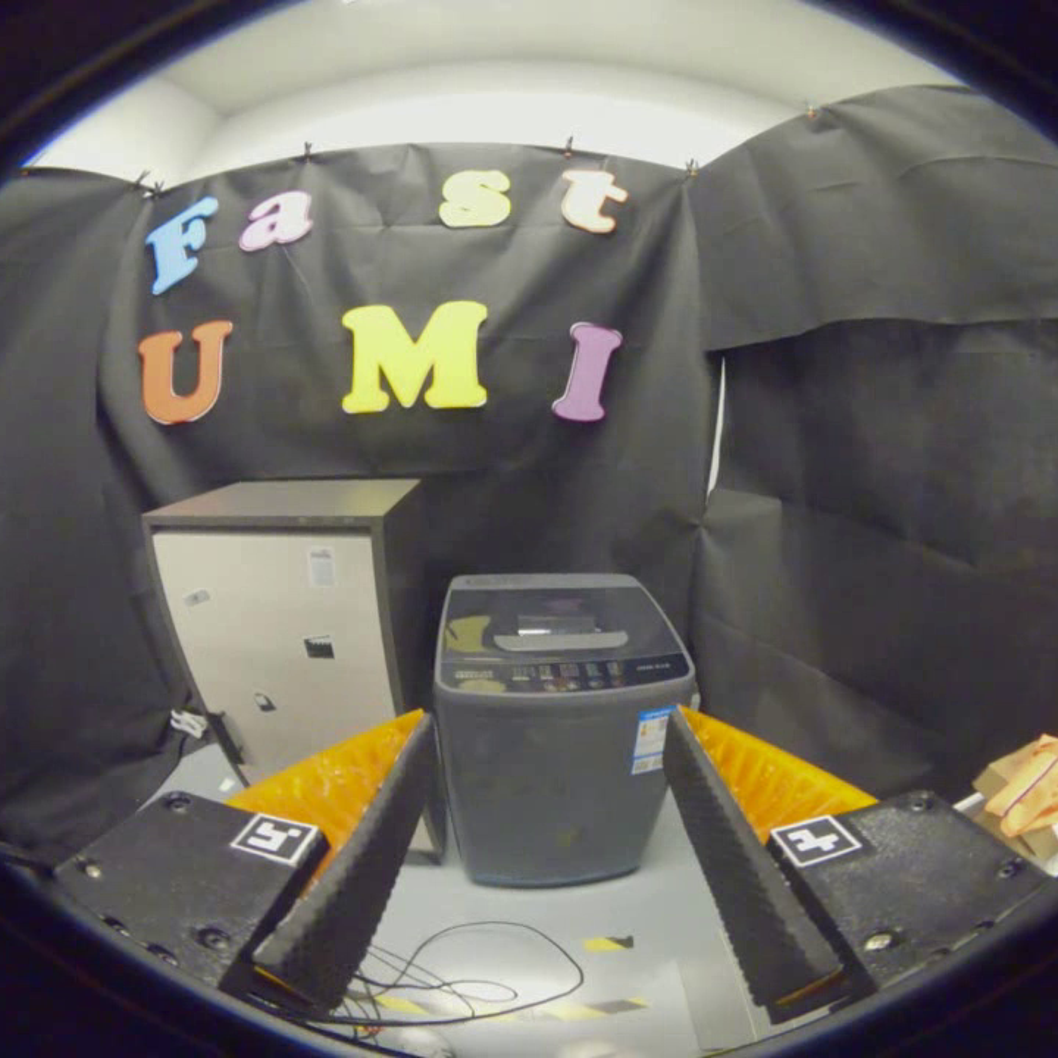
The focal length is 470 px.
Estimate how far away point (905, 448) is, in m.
0.71
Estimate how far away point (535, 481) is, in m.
1.26
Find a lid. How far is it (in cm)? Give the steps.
Location: (550, 634)
Edge pixels: (441, 634), (673, 634)
Apparent span = 673 − 441 = 232 px
Actual span ≈ 40.0 cm
Distance from the camera = focal length × actual span / apparent span = 470 × 40.0 / 232 = 81.0 cm
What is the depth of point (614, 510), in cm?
132.9
